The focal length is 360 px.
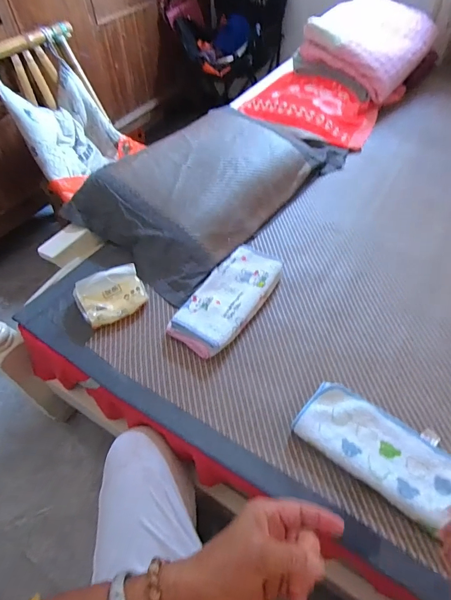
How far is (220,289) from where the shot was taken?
721 mm

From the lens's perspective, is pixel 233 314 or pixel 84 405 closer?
pixel 233 314

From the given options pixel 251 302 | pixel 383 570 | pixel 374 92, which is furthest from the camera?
pixel 374 92

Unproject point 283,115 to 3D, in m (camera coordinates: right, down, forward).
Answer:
(0.186, -0.588, 1.133)

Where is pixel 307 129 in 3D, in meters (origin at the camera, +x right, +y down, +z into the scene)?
(0.255, -0.532, 1.105)

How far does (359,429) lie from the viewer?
0.551 metres

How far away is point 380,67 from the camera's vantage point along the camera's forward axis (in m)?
1.160

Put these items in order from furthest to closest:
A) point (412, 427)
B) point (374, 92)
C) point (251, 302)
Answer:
point (374, 92), point (251, 302), point (412, 427)

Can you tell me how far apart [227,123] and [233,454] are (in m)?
0.850

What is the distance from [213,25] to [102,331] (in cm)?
202.7

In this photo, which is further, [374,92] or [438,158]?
[374,92]

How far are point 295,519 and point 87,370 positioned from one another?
45.7 cm

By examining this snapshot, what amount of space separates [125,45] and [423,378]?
1.836m

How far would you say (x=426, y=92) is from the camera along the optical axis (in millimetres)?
1415

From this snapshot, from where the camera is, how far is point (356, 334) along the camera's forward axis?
70.8cm

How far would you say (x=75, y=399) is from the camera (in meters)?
0.832

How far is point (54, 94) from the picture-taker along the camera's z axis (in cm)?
131.2

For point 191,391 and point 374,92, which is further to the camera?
point 374,92

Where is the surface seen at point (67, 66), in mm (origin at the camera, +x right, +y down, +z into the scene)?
(-582, -861, 1307)

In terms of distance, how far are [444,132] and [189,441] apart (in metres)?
1.240

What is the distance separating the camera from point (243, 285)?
0.731 m

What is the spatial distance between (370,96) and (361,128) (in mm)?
157

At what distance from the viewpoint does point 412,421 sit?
0.579 metres
